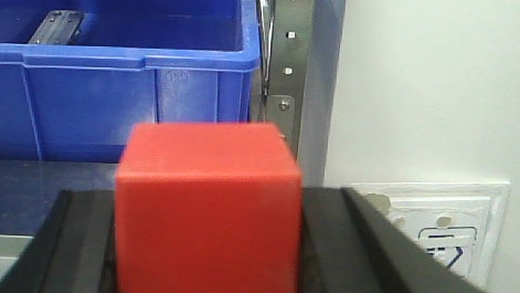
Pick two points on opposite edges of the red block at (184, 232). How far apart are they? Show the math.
Physical size ≈ 3.3 cm
Edge pixels: (116, 232), (299, 232)
Size in pixels = 299 - 116 = 183 px
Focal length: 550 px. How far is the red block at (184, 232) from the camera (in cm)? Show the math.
Distance = focal length · physical size / size in pixels = 550 · 3.3 / 183 = 9.9 cm
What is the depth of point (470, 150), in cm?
79.1
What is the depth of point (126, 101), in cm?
56.6
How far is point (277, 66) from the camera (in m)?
0.678
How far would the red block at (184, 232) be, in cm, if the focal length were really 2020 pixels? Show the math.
Distance = focal length · physical size / size in pixels = 2020 · 3.3 / 183 = 36.4 cm
